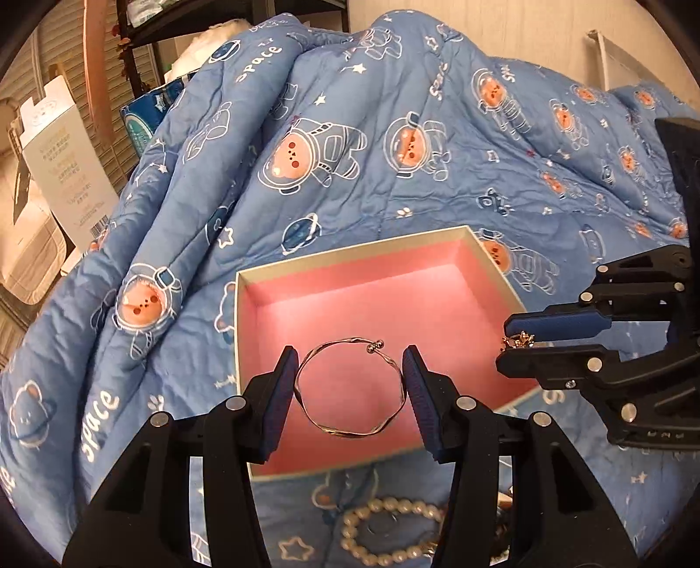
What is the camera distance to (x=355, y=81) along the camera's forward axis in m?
0.221

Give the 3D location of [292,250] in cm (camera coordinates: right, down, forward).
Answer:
(-5.8, -3.3, 27.1)

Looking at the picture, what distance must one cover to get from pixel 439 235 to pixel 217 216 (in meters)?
0.204

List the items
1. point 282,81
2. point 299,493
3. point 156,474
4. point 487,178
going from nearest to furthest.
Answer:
point 156,474
point 299,493
point 282,81
point 487,178

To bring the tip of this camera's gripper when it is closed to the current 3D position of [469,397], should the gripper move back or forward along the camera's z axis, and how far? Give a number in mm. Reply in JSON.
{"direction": "back", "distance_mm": 53}

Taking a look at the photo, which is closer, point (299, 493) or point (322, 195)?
point (299, 493)

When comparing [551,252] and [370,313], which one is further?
[551,252]

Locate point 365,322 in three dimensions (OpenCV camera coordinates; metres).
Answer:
(0.013, 0.033, 0.218)

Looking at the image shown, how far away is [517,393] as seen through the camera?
0.168m

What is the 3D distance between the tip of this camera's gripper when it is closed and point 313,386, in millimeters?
74

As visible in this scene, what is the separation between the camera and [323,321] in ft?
0.721

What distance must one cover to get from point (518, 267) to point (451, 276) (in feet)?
0.273

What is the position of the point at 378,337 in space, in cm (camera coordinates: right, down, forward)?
(2.3, 4.4, 20.9)

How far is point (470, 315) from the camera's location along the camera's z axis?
0.712 feet

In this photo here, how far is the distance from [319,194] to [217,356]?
18.6 cm

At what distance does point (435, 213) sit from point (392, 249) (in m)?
0.122

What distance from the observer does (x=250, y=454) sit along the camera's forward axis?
6.3 centimetres

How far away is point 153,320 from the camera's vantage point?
0.186 m

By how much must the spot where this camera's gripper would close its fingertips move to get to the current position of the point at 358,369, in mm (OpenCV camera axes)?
(7, 30, 63)

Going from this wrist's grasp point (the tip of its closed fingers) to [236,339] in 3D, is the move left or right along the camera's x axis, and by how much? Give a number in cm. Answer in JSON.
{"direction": "left", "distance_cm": 7.1}

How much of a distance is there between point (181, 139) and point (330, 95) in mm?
194

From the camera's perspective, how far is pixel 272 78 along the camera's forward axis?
232mm

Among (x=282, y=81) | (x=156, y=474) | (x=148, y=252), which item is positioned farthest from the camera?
(x=282, y=81)

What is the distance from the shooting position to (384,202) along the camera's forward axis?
30.2 centimetres

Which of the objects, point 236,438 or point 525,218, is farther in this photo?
point 525,218

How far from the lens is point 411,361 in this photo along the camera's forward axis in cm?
10.6

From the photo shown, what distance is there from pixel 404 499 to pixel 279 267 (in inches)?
7.51
